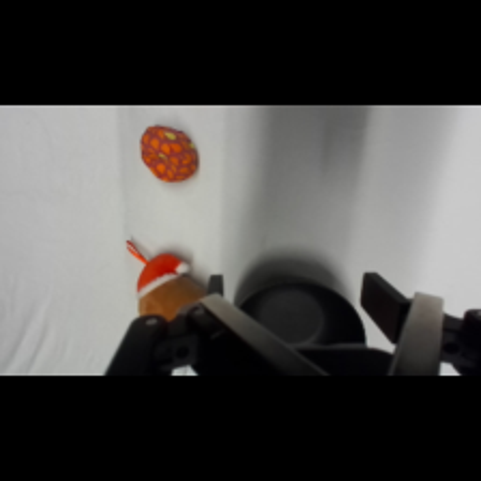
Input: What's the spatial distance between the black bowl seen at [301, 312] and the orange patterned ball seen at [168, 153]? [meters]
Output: 0.282 m
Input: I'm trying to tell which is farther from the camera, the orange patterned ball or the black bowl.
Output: the black bowl
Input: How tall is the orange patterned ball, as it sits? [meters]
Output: 0.057 m
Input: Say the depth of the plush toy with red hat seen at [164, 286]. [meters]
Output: 0.334 m
